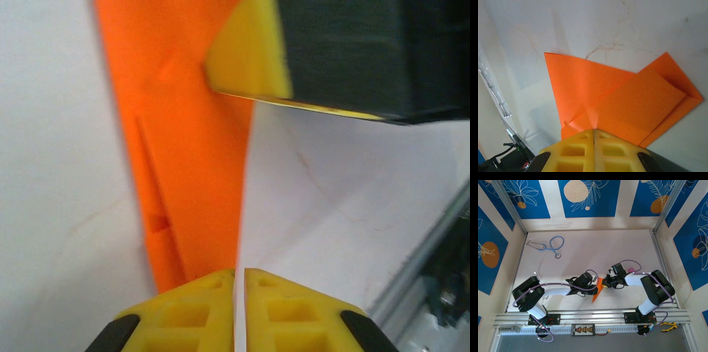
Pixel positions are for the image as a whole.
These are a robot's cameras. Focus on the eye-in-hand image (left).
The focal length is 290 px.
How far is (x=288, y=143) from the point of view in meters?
0.14

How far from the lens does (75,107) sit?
88mm

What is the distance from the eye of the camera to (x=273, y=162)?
0.442 ft

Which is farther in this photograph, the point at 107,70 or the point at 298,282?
the point at 298,282

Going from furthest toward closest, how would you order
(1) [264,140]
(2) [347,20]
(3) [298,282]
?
(3) [298,282]
(1) [264,140]
(2) [347,20]

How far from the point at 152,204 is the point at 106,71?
1.83 inches

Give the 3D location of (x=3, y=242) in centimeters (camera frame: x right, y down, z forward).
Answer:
(-6.5, 1.9, 8.0)

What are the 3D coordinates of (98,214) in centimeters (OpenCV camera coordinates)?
(-4.5, 1.3, 9.4)

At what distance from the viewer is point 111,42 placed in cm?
9.1

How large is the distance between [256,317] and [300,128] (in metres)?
0.10

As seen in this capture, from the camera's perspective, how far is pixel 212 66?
10.6 cm

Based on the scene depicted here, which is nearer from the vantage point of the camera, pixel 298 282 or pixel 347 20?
pixel 347 20

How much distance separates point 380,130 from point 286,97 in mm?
129

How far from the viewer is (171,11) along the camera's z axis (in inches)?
4.01

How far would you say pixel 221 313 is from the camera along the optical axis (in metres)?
0.07

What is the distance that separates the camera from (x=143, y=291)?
105 millimetres

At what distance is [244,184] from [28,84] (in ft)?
0.27
